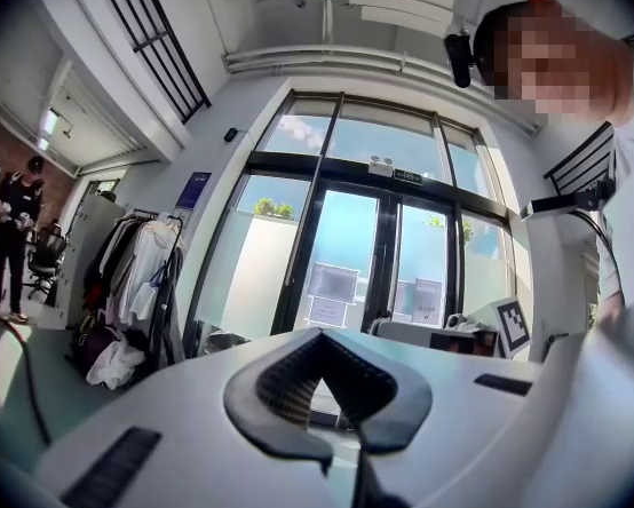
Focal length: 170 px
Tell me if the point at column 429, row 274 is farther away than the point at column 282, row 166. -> No.
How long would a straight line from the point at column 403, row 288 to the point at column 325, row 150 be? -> 1.85 m.
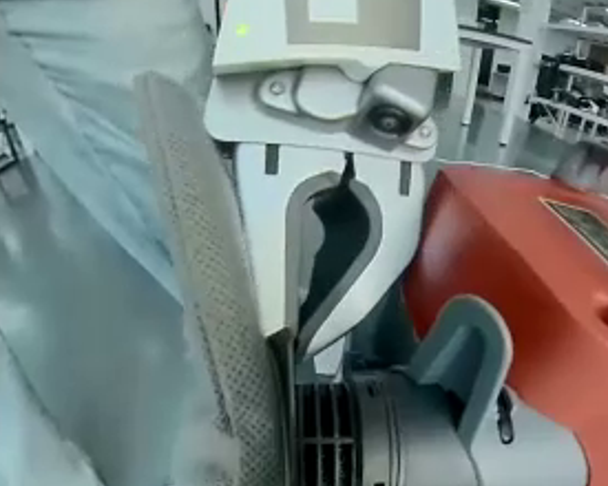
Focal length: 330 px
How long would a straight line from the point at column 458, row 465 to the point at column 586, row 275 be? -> 0.09 m.
